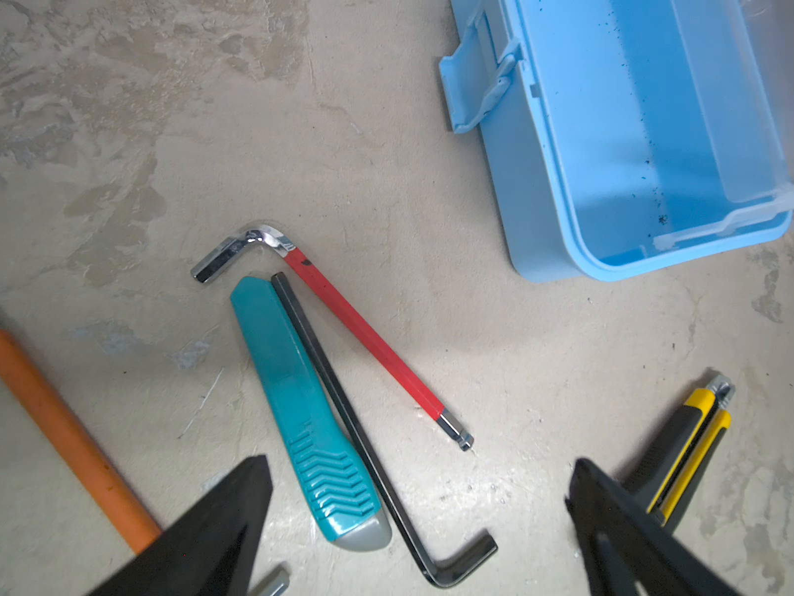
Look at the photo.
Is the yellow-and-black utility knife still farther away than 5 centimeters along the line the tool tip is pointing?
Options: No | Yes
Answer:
Yes
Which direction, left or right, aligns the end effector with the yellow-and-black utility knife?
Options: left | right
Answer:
right
